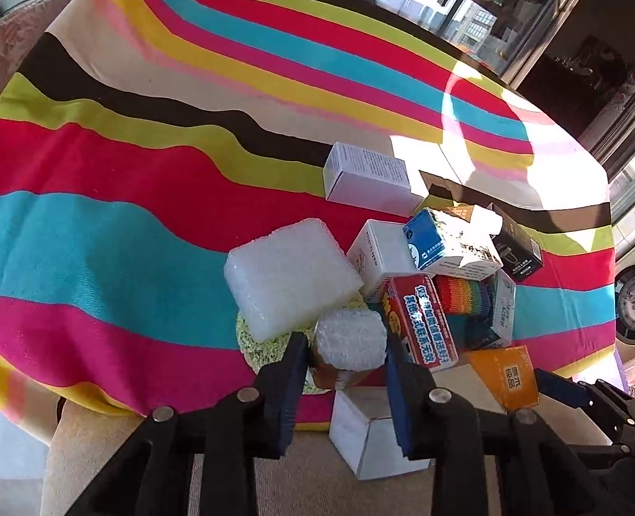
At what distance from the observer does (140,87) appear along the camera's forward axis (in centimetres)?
20.4

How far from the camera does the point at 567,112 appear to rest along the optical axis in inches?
55.07

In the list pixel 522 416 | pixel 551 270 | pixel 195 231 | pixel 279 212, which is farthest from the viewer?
pixel 551 270

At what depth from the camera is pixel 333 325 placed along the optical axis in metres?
0.109

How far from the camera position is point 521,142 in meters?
0.432

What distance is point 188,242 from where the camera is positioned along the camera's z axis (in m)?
0.166

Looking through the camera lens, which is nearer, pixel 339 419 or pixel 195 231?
pixel 339 419

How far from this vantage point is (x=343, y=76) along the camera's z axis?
36.6 centimetres

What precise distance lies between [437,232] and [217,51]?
0.332m

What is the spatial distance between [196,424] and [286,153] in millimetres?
234

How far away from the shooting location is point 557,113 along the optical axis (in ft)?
4.899

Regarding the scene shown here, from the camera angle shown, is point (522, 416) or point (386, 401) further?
point (386, 401)

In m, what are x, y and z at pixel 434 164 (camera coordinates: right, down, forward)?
(0.150, -0.123, 0.346)

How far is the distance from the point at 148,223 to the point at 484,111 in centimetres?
58.0

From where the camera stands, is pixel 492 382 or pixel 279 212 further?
pixel 279 212

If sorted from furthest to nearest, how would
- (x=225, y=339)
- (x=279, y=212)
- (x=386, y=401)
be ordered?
(x=279, y=212)
(x=225, y=339)
(x=386, y=401)

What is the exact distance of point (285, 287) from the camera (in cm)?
13.2

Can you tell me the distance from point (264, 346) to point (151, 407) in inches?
2.70

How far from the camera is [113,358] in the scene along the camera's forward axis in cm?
10.6

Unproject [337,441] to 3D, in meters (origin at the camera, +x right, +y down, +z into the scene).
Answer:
(0.008, 0.092, 0.127)

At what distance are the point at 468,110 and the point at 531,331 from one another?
16.27 inches

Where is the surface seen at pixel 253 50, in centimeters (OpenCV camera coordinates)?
(-9.2, -27.5, 31.1)

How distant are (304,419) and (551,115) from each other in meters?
2.613
